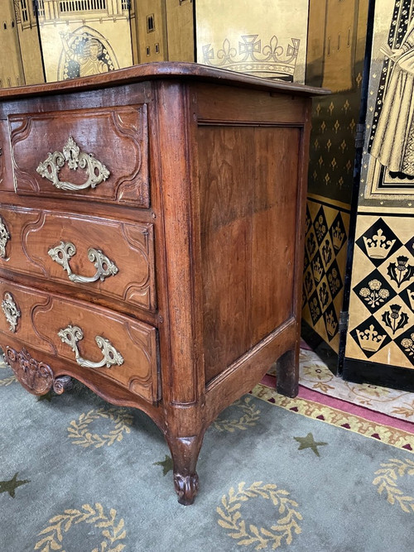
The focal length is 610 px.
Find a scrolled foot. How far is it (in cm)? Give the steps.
Pixel: (186, 487)
Edge pixels: (185, 475), (186, 505)
Size in pixels = √((186 - 185)² + (505 - 475)²) = 30 px
Real size ≈ 6.4 cm
Distance from the camera = focal length · real size / size in pixels = 610 · 6.4 / 30 = 130.1 cm
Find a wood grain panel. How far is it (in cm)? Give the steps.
Pixel: (246, 235)
Edge pixels: (223, 369), (253, 128)
Size in pixels = √((253 - 223)² + (369 - 128)²) = 243 px
Real size ≈ 53.9 cm
Distance from the camera = focal length · real size / size in pixels = 610 · 53.9 / 243 = 135.3 cm
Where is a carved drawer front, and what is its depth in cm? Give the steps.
Pixel: (83, 154)
Edge pixels: (12, 149), (147, 159)
Size in pixels = √((147 - 12)² + (159 - 149)²) = 135 px
Real size ≈ 27.4 cm
Distance from the camera = focal length · real size / size in pixels = 610 · 27.4 / 135 = 123.8 cm
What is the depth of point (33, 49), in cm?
203.6
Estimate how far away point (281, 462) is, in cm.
143.3
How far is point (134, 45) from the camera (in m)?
1.944
